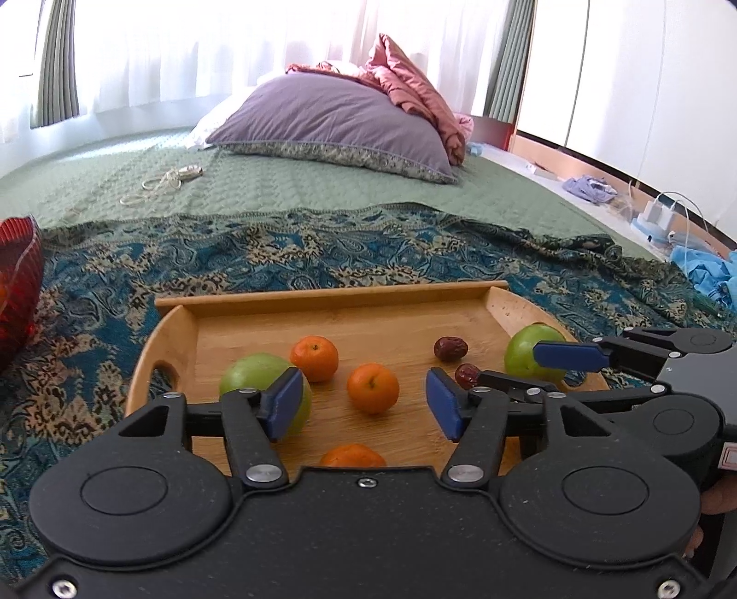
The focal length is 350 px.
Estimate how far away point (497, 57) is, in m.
1.389
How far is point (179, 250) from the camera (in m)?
0.380
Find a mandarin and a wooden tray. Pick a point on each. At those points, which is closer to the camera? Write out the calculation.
Mandarin: pixel (372, 387), depth ≈ 21.1 cm
Wooden tray: pixel (323, 293), depth ≈ 31.4 cm
Depths: 21.1 < 31.4
Closer: mandarin
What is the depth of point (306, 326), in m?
0.296
